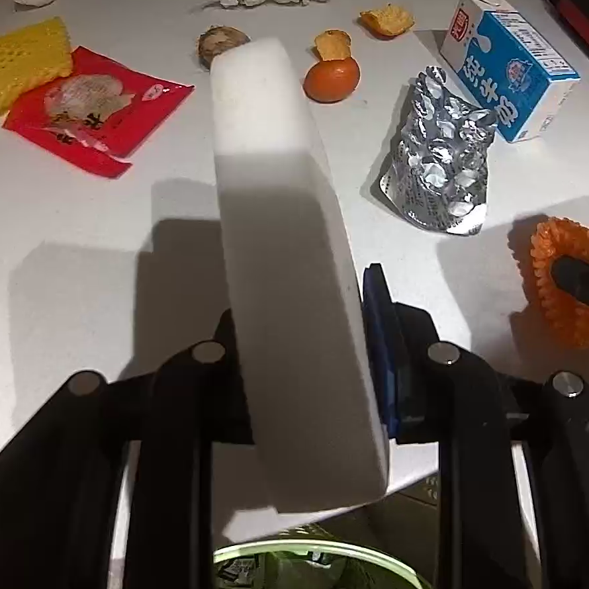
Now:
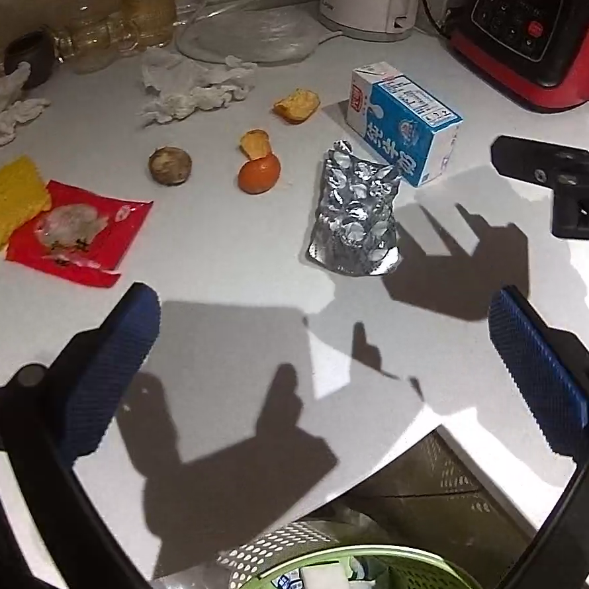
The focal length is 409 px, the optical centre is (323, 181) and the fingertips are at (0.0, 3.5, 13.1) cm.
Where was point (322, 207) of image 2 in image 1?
[403, 135]
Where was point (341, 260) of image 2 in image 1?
[413, 205]
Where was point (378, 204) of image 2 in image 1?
[467, 149]
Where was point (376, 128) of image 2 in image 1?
[478, 63]
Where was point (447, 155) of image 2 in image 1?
[551, 116]
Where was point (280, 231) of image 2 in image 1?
[344, 153]
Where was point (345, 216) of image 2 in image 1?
[426, 153]
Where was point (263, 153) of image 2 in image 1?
[341, 57]
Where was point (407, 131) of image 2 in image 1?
[516, 73]
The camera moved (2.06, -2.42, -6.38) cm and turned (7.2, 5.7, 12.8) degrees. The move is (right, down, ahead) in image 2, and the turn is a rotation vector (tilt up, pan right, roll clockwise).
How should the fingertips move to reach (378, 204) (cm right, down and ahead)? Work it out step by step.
Match in image 1: (467, 149)
Lens distortion: too large to triangulate
Depth by eye ≈ 32.1 cm
Right of the camera = (x − centre x) × depth ÷ focal length = (378 − 323) × 32.1 ÷ 409 = 4.3 cm
Down from the camera = (y − centre y) × depth ÷ focal length = (204 − 181) × 32.1 ÷ 409 = 1.8 cm
From the fingertips = (right, down, depth) − fingertips = (4.3, 1.8, 32.1) − (0.0, 3.5, 13.1) = (4.3, -1.7, 19.0) cm
Between the fingers? no
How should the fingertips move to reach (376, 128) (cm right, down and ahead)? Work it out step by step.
Match in image 1: (478, 63)
Lens distortion: too large to triangulate
Depth by eye ≈ 36.5 cm
Right of the camera = (x − centre x) × depth ÷ focal length = (376 − 323) × 36.5 ÷ 409 = 4.7 cm
Down from the camera = (y − centre y) × depth ÷ focal length = (128 − 181) × 36.5 ÷ 409 = -4.7 cm
From the fingertips = (right, down, depth) − fingertips = (4.7, -4.7, 36.5) − (0.0, 3.5, 13.1) = (4.7, -8.2, 23.4) cm
Between the fingers? no
